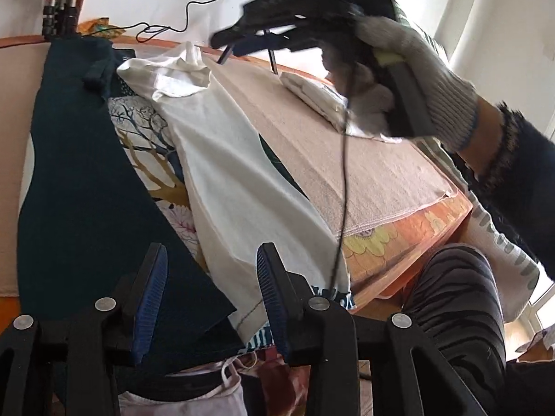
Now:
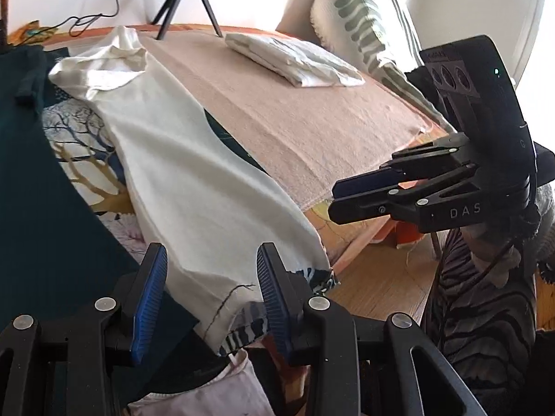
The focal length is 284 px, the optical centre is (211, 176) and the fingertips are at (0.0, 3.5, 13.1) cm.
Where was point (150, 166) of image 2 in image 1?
[206, 170]
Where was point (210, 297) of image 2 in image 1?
[256, 286]
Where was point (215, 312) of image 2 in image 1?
[259, 301]
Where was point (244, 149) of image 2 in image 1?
[291, 176]
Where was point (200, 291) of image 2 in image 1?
[247, 279]
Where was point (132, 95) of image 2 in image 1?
[193, 106]
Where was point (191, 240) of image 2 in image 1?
[236, 241]
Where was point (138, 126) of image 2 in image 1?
[200, 133]
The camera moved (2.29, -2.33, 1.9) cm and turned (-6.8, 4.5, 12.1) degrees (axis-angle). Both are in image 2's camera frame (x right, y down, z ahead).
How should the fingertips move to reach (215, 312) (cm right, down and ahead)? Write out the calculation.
In image 1: (259, 301)
Lens distortion: large, but it has little effect on this depth
Corrected for the turn = (259, 301) rotated by (6.8, -4.5, -12.1) degrees = (255, 252)
Disparity in y = 252 - 312 = -60 px
Pixels from centre = 252 - 176 = 76 px
Depth = (focal length * move down - pixels from centre * move ahead) / disparity = (284 * (-2.33) - 76 * 1.9) / (-60) = (-661.72 - 144.4) / (-60) = -806.12 / (-60) = 13.4 cm
Right of the camera ~ 0.2 cm
Down from the camera ~ 7.0 cm
From the fingertips = (right, down, depth) - fingertips = (0.2, 7.0, 13.4) - (0.0, 3.5, 13.1) = (0.2, 3.5, 0.3) cm
If I closed now, would that point be between the fingertips? no
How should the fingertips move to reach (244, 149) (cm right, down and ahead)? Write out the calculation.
In image 1: (291, 176)
Lens distortion: small
Corrected for the turn = (291, 176) rotated by (6.8, -4.5, -12.1) degrees = (263, 128)
Disparity in y = 128 - 149 = -21 px
Pixels from centre = 128 - 176 = -48 px
Depth = (focal length * move down - pixels from centre * move ahead) / disparity = (284 * (-2.33) - (-48) * 1.9) / (-21) = (-661.72 - (-91.2)) / (-21) = -570.52 / (-21) = 27.2 cm
Right of the camera = (x - centre x) * depth / focal length = (244 - 211) * 27.2 / 284 = 3.2 cm
Down from the camera = (y - centre y) * depth / focal length = (149 - 176) * 27.2 / 284 = -2.6 cm
From the fingertips = (right, down, depth) - fingertips = (3.2, -2.6, 27.2) - (0.0, 3.5, 13.1) = (3.2, -6.1, 14.1) cm
If I closed now, would that point be between the fingertips? no
